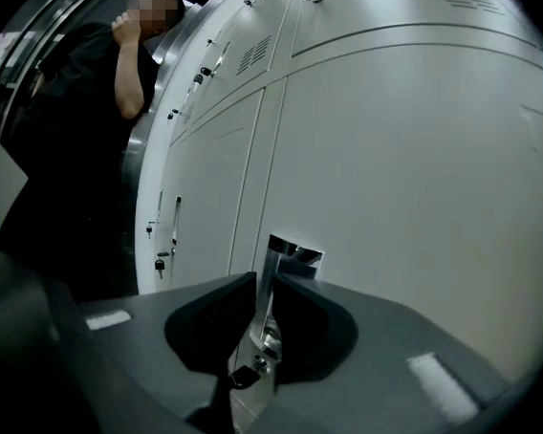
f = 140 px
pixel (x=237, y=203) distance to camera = 12.6 cm
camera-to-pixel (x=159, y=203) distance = 45.0 cm
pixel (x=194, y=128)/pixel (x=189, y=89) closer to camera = pixel (x=194, y=128)
